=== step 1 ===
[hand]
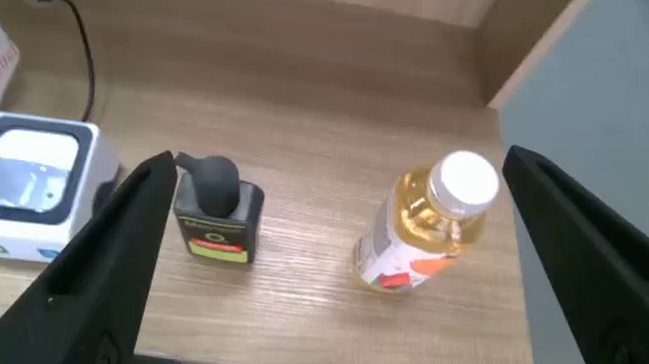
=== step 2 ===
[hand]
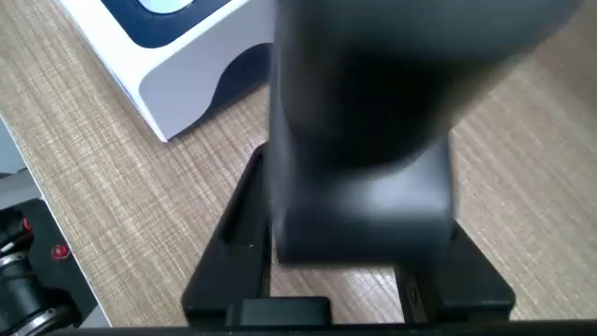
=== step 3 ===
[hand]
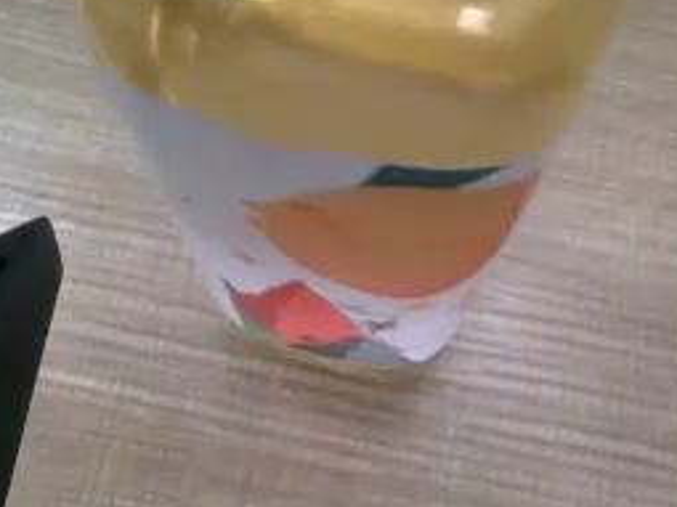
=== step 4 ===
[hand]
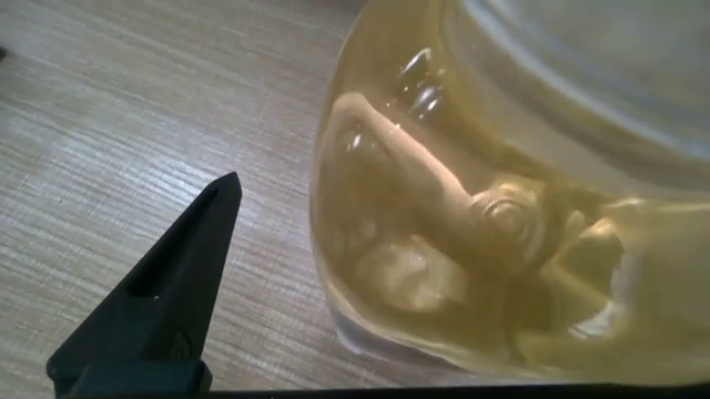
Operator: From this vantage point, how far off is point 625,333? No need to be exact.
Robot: Close to 17 centimeters.
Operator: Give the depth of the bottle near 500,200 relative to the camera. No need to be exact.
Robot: Looks like 19 centimeters.
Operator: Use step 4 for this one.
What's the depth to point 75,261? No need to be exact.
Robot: Point 75,261 sits about 18 centimeters away.
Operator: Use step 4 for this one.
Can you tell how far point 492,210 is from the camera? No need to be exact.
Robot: The camera is 19 centimeters from point 492,210.
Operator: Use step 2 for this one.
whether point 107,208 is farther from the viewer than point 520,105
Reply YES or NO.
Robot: NO.
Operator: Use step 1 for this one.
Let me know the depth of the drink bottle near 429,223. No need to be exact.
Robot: I'd say 30 centimeters.
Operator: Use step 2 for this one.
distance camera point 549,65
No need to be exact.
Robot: 19 centimeters from the camera.
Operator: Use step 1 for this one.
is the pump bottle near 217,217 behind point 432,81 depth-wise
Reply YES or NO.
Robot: NO.
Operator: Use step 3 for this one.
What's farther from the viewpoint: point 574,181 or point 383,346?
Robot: The farther one is point 574,181.
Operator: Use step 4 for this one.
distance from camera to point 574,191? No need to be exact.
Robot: Close to 20 centimeters.
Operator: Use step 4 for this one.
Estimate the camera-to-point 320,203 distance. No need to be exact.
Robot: Close to 20 centimeters.
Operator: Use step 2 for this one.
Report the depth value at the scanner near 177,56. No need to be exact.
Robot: 12 centimeters, roughly.
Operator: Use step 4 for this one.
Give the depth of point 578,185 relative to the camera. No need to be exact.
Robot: Approximately 20 centimeters.
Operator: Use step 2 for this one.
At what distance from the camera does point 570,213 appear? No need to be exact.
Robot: The camera is 17 centimeters from point 570,213.
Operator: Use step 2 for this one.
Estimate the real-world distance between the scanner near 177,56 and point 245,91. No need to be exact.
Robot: 6 centimeters or so.
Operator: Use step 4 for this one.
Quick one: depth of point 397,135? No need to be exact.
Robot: Somewhere near 21 centimeters.
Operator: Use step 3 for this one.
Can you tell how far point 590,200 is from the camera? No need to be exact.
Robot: 23 centimeters.
